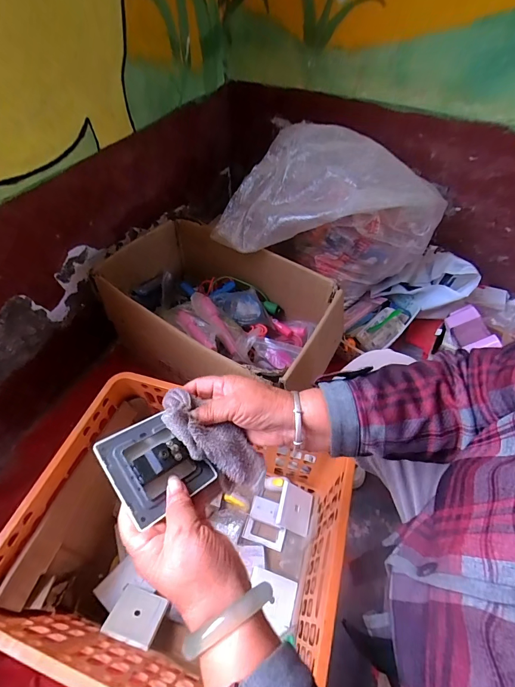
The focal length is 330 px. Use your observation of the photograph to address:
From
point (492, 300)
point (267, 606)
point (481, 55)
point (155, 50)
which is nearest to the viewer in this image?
point (267, 606)

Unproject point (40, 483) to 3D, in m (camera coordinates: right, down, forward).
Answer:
(-0.341, 0.219, 0.522)

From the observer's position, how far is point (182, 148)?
43.43 inches

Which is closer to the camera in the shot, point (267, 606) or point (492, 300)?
point (267, 606)

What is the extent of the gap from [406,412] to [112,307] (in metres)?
0.705

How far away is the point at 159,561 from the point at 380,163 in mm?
870

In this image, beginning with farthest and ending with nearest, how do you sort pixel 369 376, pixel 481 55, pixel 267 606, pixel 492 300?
pixel 492 300
pixel 481 55
pixel 267 606
pixel 369 376

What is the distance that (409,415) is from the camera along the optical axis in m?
0.331

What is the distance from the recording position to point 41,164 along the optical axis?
681mm

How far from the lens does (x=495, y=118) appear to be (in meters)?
0.835

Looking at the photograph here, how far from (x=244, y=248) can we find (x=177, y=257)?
258mm

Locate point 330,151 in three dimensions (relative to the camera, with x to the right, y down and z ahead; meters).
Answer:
(0.173, -0.454, 0.789)

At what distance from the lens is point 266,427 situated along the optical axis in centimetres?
33.2

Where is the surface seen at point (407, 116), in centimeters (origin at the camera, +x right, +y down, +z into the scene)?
(41.4, -62.7, 91.9)

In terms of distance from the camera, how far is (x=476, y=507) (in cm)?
24.4

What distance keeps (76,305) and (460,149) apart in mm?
1127

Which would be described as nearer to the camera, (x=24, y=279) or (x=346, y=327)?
(x=24, y=279)

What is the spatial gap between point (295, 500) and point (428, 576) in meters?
0.485

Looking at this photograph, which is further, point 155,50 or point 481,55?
point 155,50

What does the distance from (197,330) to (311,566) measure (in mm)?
528

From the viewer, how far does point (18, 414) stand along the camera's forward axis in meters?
0.853

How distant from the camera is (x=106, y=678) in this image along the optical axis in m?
0.394

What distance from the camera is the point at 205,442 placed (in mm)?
321
